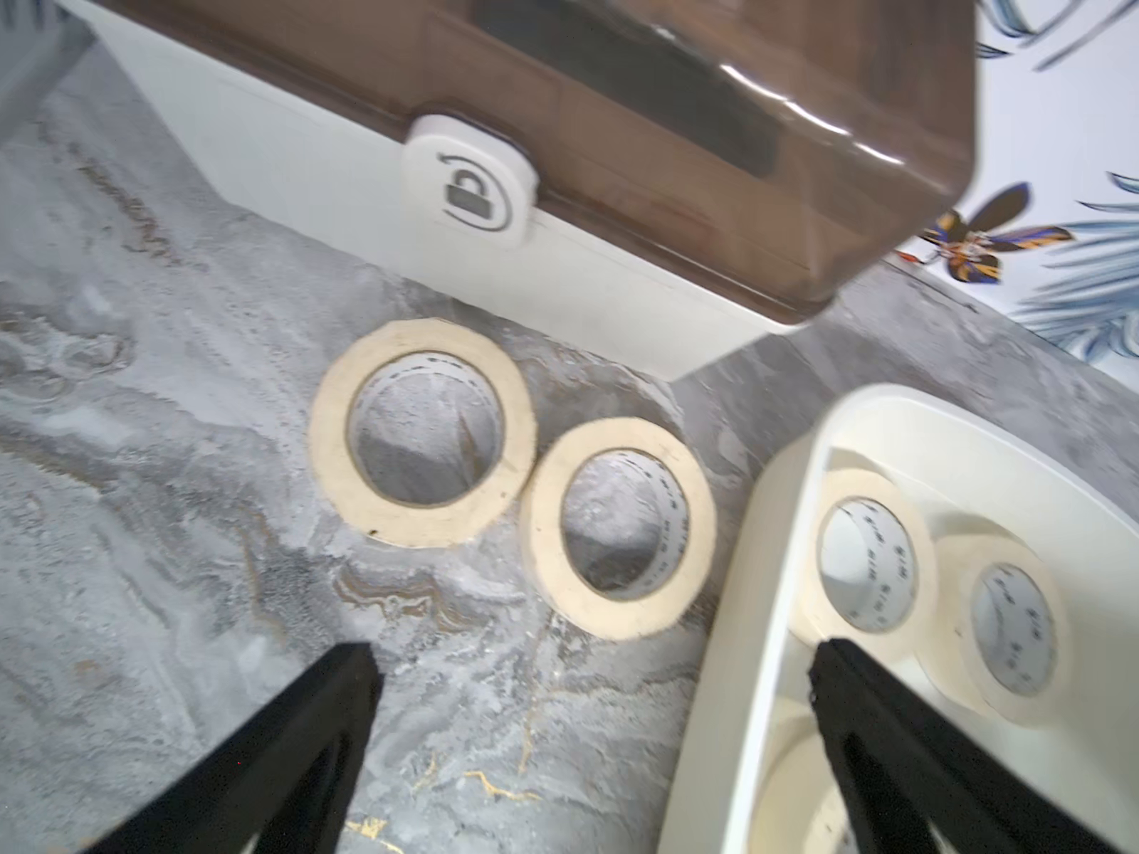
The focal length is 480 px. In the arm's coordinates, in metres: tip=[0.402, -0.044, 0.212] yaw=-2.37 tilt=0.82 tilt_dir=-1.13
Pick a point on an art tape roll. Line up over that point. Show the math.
Art tape roll: pixel (996, 653)
Where the gripper would land: (482, 594)
Gap right in the image ~ 0.375 m
Gap up in the image ~ -0.049 m
Image right, in the arm's axes = (cos(yaw), sin(yaw)) = (cos(-2.37), sin(-2.37)) = (-0.717, -0.697)
Image up, in the arm's axes = (-sin(yaw), cos(yaw)) = (0.697, -0.717)
Move = gap right * image right + gap up * image up = 0.375 * (-0.717, -0.697) + (-0.049) * (0.697, -0.717) = (-0.303, -0.226) m
Target = tip + move = (0.402, -0.044) + (-0.303, -0.226) = (0.099, -0.270) m
Distance to move = sqrt((-0.303)**2 + (-0.226)**2) = 0.378 m
Already lined up (within 0.02 m)? 0.378 >= 0.02, so no
